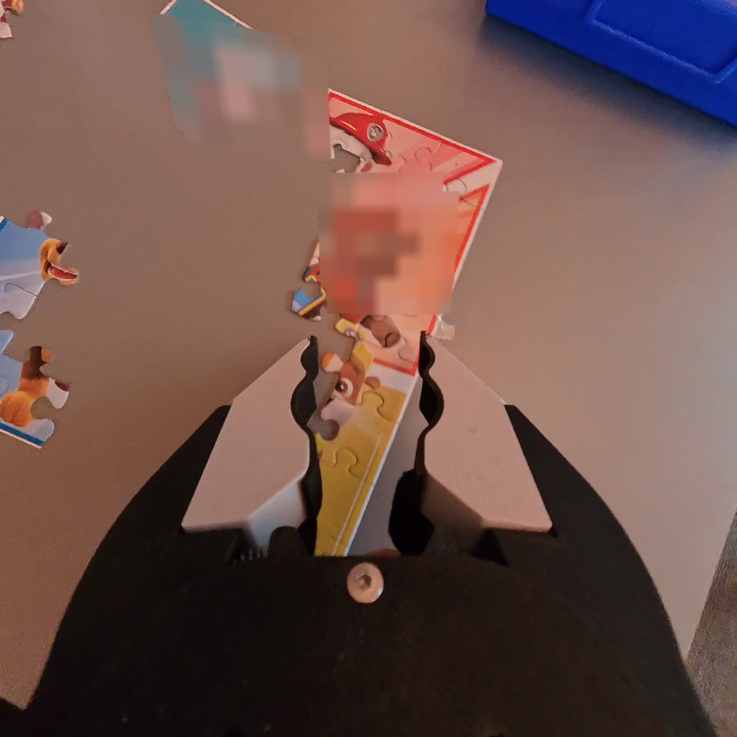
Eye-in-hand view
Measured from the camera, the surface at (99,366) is 0.160 meters away.
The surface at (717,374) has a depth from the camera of 0.174 meters.
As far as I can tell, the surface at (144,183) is 0.173 meters from the camera.
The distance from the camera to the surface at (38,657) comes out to 0.143 meters.
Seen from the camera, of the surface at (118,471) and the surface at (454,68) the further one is the surface at (454,68).
